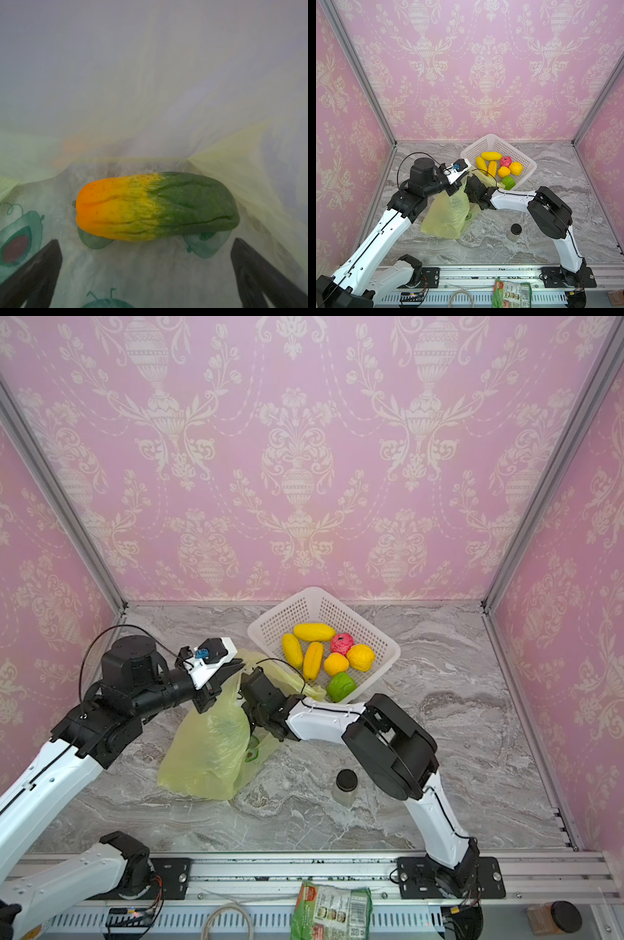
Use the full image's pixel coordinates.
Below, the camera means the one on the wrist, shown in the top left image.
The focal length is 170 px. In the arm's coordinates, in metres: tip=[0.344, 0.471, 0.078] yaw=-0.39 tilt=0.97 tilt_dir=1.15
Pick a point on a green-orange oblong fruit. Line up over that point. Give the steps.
Green-orange oblong fruit: pixel (155, 205)
Where the gripper would land: (140, 249)
Offset right in the picture ≈ 0.010 m
Offset up in the picture ≈ 0.026 m
Picture right, in the arm's axes = (cos(yaw), sin(yaw)) = (cos(-0.39), sin(-0.39)) = (0.925, -0.380)
Picture up, in the arm's axes = (-sin(yaw), cos(yaw)) = (0.380, 0.925)
Move = offset right × picture right + offset up × picture up = 0.010 × (0.925, -0.380) + 0.026 × (0.380, 0.925) = (0.019, 0.020) m
Goal = tip + move = (0.344, 0.471) + (0.019, 0.020) = (0.363, 0.491) m
Distance to move = √(0.019² + 0.020²) = 0.028 m
Lined up before moving (within 0.02 m)? 0.028 ≥ 0.02, so no
